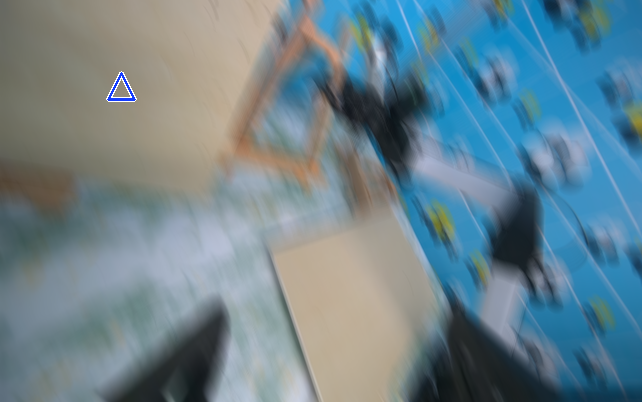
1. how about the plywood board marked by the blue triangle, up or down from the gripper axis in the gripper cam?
Up.
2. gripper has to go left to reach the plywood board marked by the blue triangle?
Yep.
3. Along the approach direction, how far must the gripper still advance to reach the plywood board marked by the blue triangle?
155 mm.
